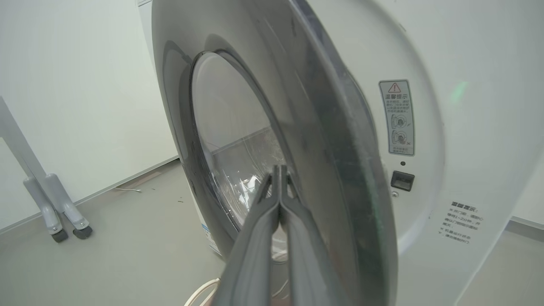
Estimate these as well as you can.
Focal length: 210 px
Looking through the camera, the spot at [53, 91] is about 79.8cm away.
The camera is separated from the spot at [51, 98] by 80.1cm.
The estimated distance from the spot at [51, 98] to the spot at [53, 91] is 3.0cm.
